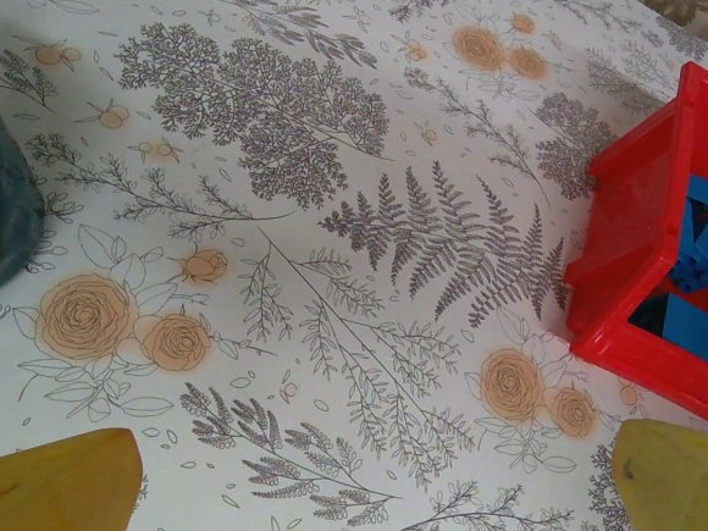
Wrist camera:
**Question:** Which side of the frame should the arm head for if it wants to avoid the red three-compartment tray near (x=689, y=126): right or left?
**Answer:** left

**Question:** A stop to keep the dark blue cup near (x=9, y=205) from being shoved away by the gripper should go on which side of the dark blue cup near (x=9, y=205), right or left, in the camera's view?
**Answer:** left

